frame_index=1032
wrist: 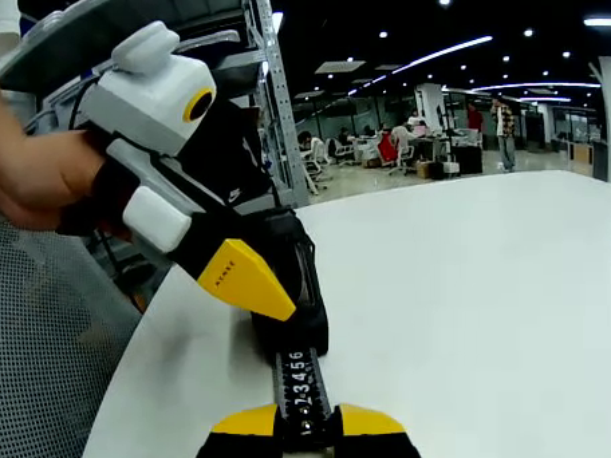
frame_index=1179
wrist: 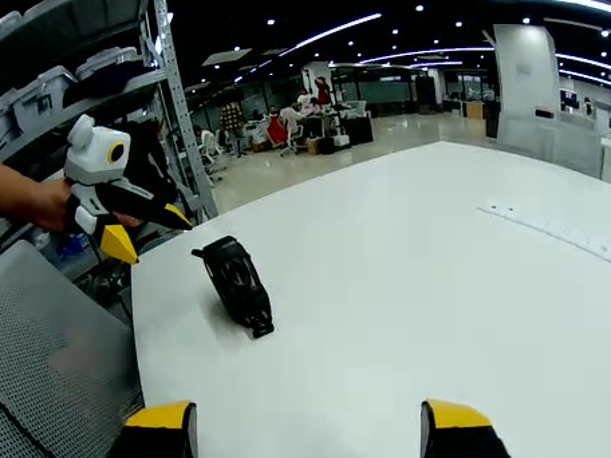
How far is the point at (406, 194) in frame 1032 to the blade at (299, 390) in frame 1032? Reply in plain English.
Roughly 18.9 in in a straight line.
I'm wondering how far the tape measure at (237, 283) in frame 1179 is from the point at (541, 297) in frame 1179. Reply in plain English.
Roughly 13.5 in.
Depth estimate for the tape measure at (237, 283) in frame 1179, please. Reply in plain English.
Approximately 11.1 in.
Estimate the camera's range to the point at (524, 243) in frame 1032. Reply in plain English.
Its depth is about 9.9 in.
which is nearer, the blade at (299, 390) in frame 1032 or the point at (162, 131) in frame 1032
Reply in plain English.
Closer: the blade at (299, 390) in frame 1032
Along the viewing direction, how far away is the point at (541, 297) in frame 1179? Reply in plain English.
The point at (541, 297) in frame 1179 sits about 9.1 in away.
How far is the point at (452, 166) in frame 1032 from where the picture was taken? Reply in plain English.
Depth: 159.6 in.
